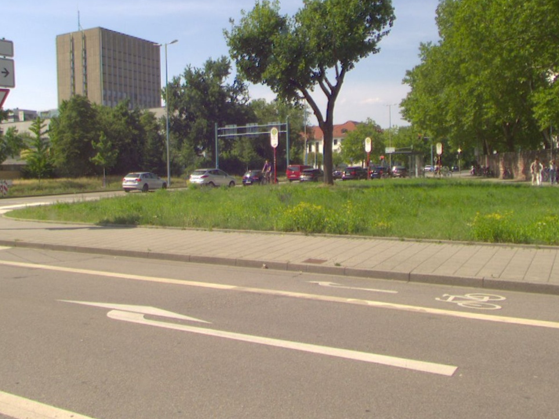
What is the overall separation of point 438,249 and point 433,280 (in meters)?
2.39

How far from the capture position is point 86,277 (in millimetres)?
8728

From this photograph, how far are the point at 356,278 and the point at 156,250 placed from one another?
4.26m

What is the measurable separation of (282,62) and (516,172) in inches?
1156

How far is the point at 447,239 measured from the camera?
11.3 meters

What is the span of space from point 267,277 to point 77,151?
65.6 metres

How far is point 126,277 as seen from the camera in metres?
8.71

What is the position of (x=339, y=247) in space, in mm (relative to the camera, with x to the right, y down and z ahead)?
(1115, 692, 11003)

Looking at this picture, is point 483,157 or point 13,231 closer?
point 13,231

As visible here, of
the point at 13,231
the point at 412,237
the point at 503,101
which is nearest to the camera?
the point at 412,237

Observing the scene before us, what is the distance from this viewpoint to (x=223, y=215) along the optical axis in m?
14.6

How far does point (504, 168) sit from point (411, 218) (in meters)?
42.7

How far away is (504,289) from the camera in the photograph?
26.4ft

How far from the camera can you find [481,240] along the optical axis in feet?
36.3

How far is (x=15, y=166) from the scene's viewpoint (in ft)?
240

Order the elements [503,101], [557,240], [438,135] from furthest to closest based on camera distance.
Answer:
[438,135] → [503,101] → [557,240]

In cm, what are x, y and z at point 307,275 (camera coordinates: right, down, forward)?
(41, 100, 915)

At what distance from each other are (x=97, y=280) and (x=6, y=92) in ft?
31.6

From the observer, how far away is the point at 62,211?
61.1ft

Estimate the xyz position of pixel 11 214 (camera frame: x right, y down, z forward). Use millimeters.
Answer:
(-8864, 170, 18156)

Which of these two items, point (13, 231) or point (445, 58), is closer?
point (13, 231)

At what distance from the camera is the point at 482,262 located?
9.49 metres

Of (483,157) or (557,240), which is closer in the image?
(557,240)
